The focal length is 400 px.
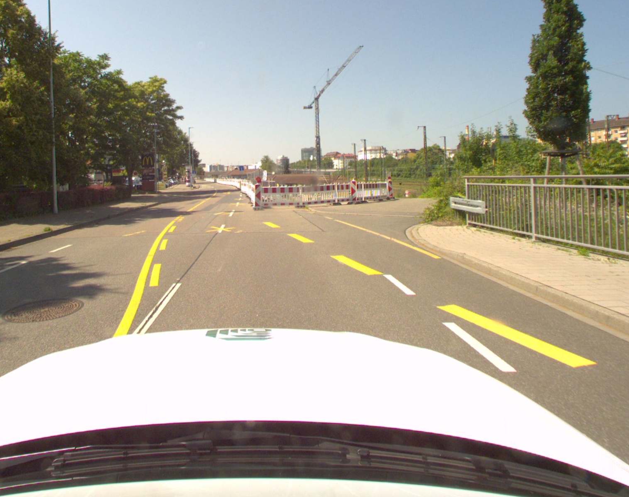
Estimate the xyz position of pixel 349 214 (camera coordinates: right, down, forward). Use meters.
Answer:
(1.16, -1.28, 15.66)

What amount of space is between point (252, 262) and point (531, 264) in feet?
13.9

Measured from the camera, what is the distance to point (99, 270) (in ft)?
21.2

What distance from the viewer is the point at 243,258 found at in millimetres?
7544

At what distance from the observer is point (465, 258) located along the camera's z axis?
24.8 feet

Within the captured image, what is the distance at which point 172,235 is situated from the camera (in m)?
10.3

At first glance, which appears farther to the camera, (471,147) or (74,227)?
(471,147)

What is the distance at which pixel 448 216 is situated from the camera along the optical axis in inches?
490

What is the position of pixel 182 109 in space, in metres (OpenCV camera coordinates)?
(-16.15, -16.68, 45.78)

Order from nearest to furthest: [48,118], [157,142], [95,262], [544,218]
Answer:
1. [95,262]
2. [544,218]
3. [48,118]
4. [157,142]

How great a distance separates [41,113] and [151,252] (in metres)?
12.4

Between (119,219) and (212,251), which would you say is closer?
(212,251)

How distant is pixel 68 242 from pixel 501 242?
10.0 metres

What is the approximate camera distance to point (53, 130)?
51.4 ft

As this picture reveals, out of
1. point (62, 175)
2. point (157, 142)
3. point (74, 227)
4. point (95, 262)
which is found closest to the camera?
point (95, 262)

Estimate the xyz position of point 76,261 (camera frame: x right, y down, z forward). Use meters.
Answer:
(-4.58, 0.30, 7.20)

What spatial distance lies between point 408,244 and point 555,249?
242cm

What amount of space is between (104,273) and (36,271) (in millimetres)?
1365

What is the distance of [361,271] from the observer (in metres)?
6.78

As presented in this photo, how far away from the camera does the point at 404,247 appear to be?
28.9ft

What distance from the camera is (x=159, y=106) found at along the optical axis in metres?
41.9

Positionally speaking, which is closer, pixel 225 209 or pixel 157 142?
pixel 225 209

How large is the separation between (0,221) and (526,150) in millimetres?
25286
